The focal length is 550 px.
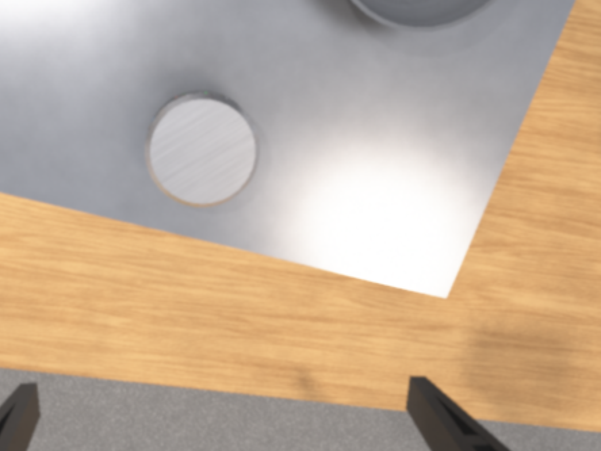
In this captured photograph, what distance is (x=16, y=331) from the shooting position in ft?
1.46

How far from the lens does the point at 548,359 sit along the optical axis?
0.57 m

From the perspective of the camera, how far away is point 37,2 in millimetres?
369

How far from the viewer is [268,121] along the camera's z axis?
435 mm

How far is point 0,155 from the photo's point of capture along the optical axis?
395 mm

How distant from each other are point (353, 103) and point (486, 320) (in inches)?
9.41

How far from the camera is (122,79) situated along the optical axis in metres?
0.40

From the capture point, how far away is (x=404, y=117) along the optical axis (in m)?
0.46

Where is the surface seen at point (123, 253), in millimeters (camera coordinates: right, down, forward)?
(-148, 23, 443)

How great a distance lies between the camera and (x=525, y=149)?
492mm

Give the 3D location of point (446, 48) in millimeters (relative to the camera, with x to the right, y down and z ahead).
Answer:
(108, -137, 448)

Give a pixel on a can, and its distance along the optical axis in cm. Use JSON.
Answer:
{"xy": [202, 148], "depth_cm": 39.5}
